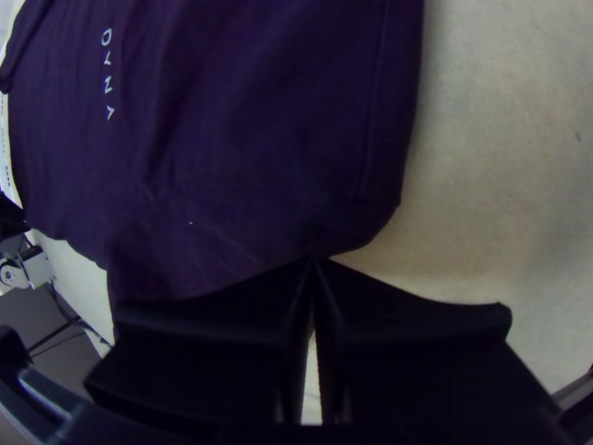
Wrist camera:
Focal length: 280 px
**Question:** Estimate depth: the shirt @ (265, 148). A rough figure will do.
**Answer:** 0.10 metres

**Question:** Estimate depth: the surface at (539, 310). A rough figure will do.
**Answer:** 0.08 metres

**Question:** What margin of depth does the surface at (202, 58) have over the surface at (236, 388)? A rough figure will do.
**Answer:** 0.07 metres

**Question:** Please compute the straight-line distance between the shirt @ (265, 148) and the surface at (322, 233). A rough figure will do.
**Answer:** 0.04 metres

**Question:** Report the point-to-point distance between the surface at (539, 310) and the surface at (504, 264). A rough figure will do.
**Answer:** 0.04 metres

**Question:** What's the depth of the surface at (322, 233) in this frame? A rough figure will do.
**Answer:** 0.10 metres

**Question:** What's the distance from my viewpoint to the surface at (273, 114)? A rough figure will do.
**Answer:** 0.10 metres

